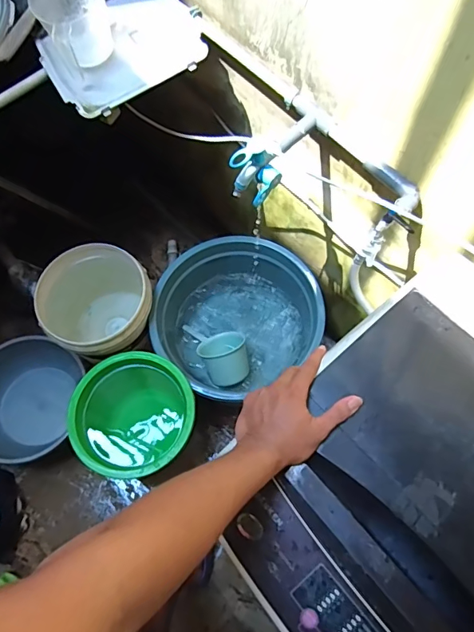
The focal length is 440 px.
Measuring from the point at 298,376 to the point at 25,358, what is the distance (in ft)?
3.780

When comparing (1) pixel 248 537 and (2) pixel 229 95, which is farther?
(2) pixel 229 95

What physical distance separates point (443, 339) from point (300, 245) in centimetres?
72.9

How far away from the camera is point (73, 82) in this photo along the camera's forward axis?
2.938ft

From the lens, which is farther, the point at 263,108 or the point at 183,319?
the point at 183,319

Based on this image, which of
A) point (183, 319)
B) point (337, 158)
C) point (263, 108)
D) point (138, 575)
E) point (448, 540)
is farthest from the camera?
point (183, 319)

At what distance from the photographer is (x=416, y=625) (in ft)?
1.506

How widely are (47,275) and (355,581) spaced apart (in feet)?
3.552

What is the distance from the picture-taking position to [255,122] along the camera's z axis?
1.048 meters

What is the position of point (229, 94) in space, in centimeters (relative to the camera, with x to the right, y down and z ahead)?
(-1.8, -52.2, 104.8)

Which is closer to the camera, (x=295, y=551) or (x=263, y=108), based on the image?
(x=295, y=551)

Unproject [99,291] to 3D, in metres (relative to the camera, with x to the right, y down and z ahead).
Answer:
(-0.416, -0.074, 1.345)

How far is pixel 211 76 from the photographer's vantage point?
104.6 cm

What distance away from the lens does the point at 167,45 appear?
0.920 meters

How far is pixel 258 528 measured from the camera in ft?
1.741

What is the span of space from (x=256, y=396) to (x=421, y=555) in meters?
0.260

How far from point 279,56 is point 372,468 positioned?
0.746 meters

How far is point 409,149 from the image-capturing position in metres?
0.741

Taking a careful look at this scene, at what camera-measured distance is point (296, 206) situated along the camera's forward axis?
1.154m

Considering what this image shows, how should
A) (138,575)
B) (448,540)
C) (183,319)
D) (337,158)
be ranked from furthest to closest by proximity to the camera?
(183,319)
(337,158)
(448,540)
(138,575)

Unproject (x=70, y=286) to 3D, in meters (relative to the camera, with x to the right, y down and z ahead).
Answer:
(-0.486, -0.087, 1.298)

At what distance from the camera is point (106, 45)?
0.915m

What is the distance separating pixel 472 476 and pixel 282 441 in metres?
0.218
